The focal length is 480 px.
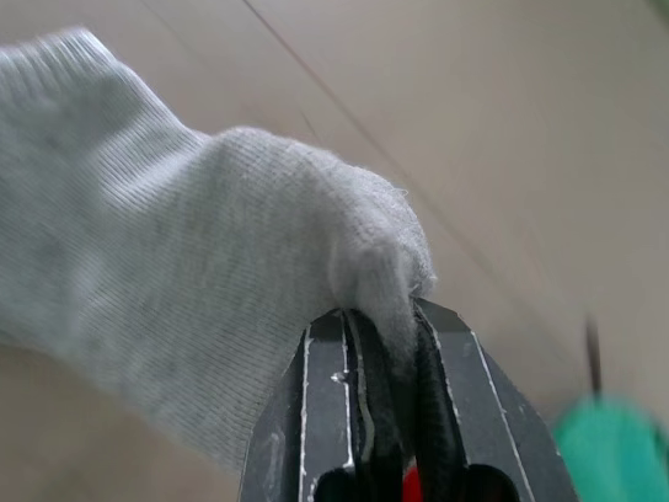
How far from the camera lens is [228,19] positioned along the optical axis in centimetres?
19.1

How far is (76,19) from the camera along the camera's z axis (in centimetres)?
16.4

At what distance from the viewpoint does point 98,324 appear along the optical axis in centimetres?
11.2

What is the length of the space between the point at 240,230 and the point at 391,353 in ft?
0.151

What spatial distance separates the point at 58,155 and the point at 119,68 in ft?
0.098

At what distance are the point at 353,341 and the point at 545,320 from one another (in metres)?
0.177

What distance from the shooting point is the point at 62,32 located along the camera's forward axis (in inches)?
6.33

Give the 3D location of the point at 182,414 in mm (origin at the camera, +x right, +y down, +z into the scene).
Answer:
(-33, 35, 103)

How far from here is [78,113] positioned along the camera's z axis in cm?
13.0

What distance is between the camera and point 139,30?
0.173 meters

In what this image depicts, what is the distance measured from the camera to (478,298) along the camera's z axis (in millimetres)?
211

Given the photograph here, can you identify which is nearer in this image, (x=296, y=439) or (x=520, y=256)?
(x=296, y=439)

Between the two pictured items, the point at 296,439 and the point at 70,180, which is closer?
the point at 296,439

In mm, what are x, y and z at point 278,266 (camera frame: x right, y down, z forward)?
(-11, 3, 101)

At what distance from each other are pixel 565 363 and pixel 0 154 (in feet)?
0.757

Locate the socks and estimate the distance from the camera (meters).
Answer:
(162, 293), 0.111 meters

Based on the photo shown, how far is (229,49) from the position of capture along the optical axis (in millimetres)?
188

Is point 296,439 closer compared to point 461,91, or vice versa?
point 296,439
